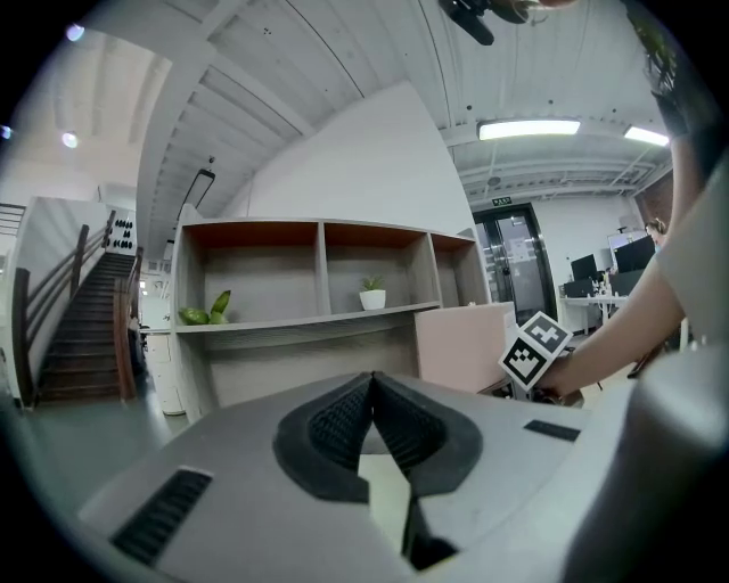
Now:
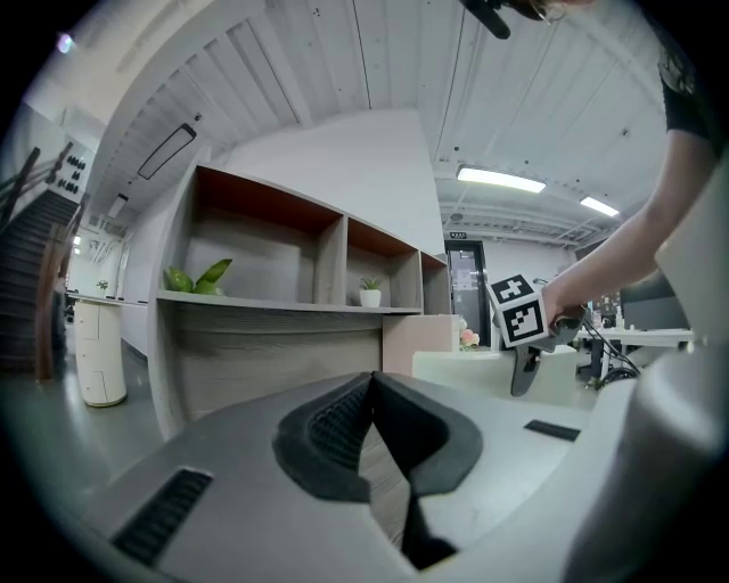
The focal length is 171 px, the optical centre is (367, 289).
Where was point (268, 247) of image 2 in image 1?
[268, 269]
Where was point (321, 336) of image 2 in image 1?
[331, 343]
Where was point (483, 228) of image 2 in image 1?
[528, 187]
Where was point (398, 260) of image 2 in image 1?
[410, 249]
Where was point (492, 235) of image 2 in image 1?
[540, 193]
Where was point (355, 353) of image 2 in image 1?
[372, 356]
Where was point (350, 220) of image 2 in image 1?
[329, 225]
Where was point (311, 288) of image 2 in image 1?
[315, 298]
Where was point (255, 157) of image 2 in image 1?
[273, 179]
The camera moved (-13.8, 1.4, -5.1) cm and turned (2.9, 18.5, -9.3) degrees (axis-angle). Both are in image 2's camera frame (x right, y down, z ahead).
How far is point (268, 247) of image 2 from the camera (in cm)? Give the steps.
Match in image 1: (268, 269)
Lens distortion: too large to triangulate
Estimated depth ≈ 37.3 cm
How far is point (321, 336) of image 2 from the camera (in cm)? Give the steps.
Match in image 1: (331, 343)
Lens distortion: small
With the camera's turn undone = (331, 343) rotated by (-2.9, -18.5, 9.3) degrees = (254, 349)
Shift in x = 254 - 321 = -67 px
Pixels from centre = 254 - 367 = -113 px
Depth = (focal length × move right - pixels from centre × move ahead) / shift = (171 × (-13.8) - (-113) × (-5.1)) / (-67) = (-2359.8 - 576.3) / (-67) = -2936.1 / (-67) = 43.8 cm
